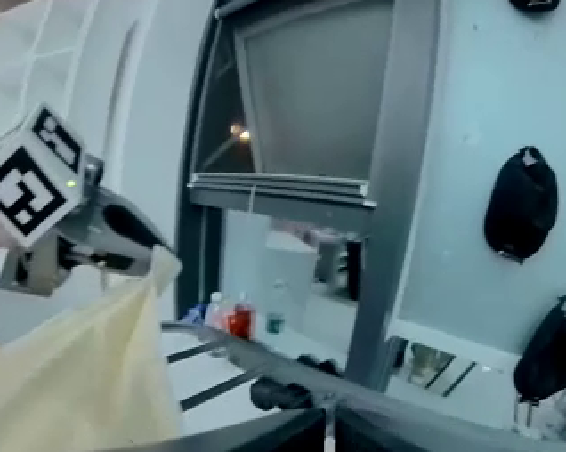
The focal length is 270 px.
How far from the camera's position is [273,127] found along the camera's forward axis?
117.7 cm

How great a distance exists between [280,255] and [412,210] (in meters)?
0.674

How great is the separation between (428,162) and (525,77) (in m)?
0.329

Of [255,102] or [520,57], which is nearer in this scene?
[520,57]

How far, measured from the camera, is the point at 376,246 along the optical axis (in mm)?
581

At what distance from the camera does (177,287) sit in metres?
1.177

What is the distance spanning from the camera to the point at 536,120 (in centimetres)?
44.2

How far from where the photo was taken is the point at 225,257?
1.365m

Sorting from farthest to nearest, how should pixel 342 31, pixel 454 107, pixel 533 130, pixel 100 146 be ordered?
pixel 100 146, pixel 342 31, pixel 454 107, pixel 533 130

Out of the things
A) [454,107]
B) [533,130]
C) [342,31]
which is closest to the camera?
[533,130]

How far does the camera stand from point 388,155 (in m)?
0.572

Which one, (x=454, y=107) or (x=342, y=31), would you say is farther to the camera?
(x=342, y=31)

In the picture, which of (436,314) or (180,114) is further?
(180,114)

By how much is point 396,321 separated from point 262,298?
706 millimetres

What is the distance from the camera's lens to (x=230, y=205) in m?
0.963

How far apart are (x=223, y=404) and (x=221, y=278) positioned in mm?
656

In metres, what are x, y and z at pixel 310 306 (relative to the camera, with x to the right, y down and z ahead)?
(0.107, 0.324, 1.043)

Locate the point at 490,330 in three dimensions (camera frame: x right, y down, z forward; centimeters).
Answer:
(48.4, 23.2, 48.4)

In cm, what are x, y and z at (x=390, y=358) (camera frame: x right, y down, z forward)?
(29.5, 36.6, 64.7)

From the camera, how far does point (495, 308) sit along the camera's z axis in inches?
18.97

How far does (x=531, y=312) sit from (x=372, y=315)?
377 millimetres

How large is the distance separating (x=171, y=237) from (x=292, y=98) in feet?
2.497

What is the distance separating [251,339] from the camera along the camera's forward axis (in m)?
1.122
